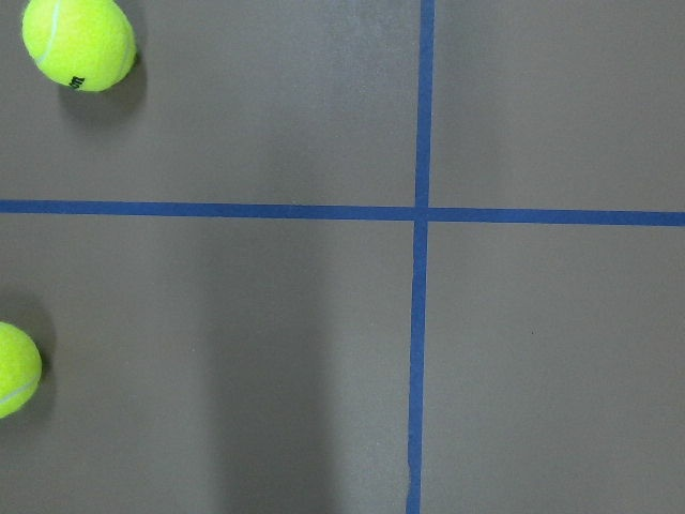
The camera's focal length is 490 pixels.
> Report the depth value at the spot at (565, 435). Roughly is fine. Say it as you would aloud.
Three hundred fifty-five millimetres.
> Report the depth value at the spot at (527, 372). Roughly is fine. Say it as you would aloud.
Three hundred fifty-six millimetres.
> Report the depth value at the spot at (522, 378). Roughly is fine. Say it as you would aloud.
Three hundred fifty-seven millimetres.
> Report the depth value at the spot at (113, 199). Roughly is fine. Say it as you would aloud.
Three hundred seventy-two millimetres.
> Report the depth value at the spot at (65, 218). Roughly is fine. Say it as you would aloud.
Three hundred seventy-four millimetres.
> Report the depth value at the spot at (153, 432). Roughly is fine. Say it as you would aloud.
Three hundred seventy-two millimetres.
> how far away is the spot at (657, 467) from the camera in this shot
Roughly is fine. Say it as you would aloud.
Three hundred fifty-two millimetres.
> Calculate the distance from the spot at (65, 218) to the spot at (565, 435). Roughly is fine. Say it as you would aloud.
Four hundred three millimetres.
